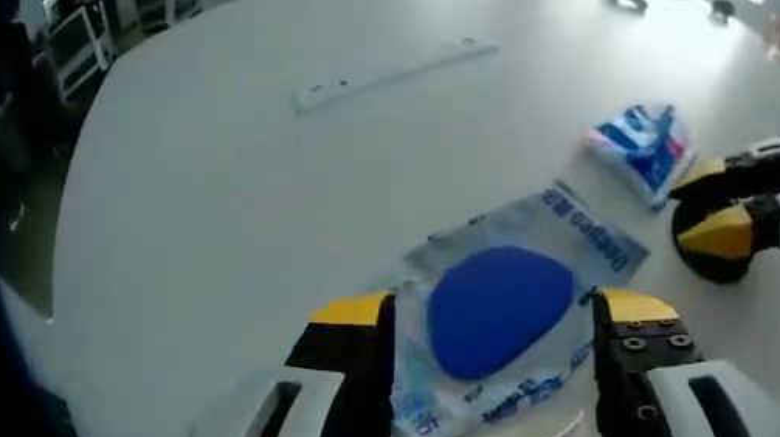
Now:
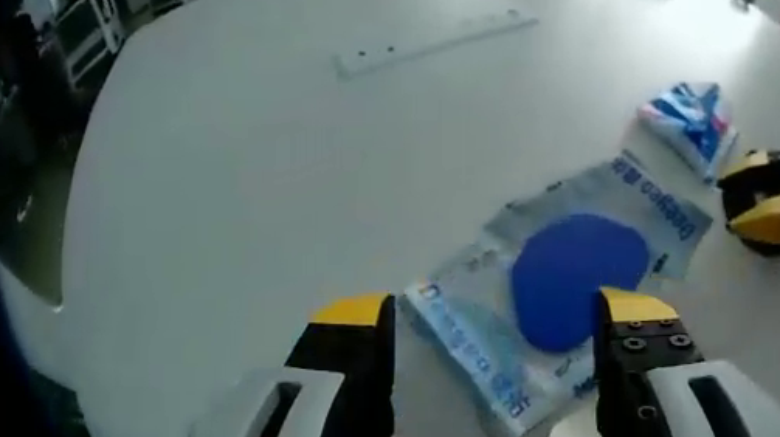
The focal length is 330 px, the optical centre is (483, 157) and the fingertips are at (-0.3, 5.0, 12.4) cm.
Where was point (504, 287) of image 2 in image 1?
[421, 316]
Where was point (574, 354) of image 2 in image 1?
[485, 381]
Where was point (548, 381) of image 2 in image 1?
[457, 407]
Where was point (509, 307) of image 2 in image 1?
[425, 335]
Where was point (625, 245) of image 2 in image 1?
[549, 277]
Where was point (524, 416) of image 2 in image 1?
[432, 435]
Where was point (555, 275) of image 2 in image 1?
[474, 305]
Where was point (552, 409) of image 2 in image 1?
[461, 432]
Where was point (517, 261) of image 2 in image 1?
[434, 291]
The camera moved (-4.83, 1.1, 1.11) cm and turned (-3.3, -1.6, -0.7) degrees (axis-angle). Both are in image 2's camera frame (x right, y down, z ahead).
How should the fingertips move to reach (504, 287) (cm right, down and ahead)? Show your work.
Match in image 1: (421, 316)
Lens distortion: too large to triangulate
Depth by eye ≈ 18.6 cm
Right of the camera ≈ 1.3 cm
Down from the camera ≈ 7.8 cm
Offset = (right, down, depth) − fingertips = (1.3, 7.8, 18.6) − (-0.3, 5.0, 12.4) = (1.6, 2.8, 6.2) cm
Between the fingers? no
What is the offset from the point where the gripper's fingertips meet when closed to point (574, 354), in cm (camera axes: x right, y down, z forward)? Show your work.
Match in image 1: (485, 381)
Lens distortion: too large to triangulate
Depth by eye ≈ 16.3 cm
Right of the camera ≈ 5.3 cm
Down from the camera ≈ 11.5 cm
Offset = (right, down, depth) − fingertips = (5.3, 11.5, 16.3) − (-0.3, 5.0, 12.4) = (5.6, 6.5, 3.9) cm
Between the fingers? no
